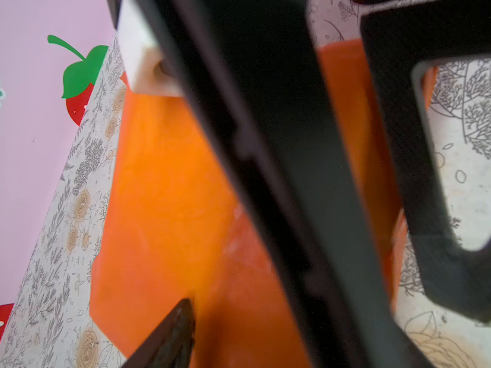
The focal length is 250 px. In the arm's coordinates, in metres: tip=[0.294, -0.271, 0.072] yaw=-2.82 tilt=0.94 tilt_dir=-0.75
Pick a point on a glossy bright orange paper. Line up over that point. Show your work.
Glossy bright orange paper: at (182, 245)
Going straight down, the gripper lands at: (277, 314)
Offset right in the picture ≈ -0.036 m
Offset up in the picture ≈ 0.025 m
Picture right, in the arm's axes = (cos(yaw), sin(yaw)) = (cos(-2.82), sin(-2.82)) = (-0.949, -0.316)
Picture up, in the arm's axes = (-sin(yaw), cos(yaw)) = (0.316, -0.949)
Move = offset right × picture right + offset up × picture up = -0.036 × (-0.949, -0.316) + 0.025 × (0.316, -0.949) = (0.042, -0.012) m
Target = tip + move = (0.294, -0.271) + (0.042, -0.012) = (0.336, -0.283) m
Length of the move = √(0.042² + (-0.012)²) = 0.044 m
Lined up already (within 0.02 m)? 0.044 ≥ 0.02, so no
